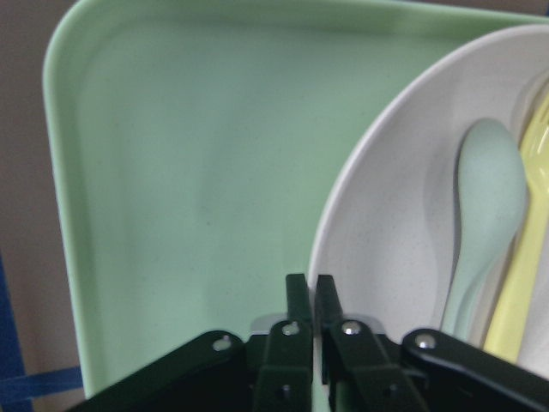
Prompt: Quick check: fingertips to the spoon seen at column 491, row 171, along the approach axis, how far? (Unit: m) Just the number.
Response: 0.036

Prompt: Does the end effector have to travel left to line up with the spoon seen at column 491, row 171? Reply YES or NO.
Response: NO

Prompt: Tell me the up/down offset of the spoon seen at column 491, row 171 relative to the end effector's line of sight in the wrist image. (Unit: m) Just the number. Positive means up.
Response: 0.048

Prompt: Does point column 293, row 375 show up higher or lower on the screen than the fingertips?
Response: lower

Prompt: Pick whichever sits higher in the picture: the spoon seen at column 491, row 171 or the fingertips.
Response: the spoon seen at column 491, row 171

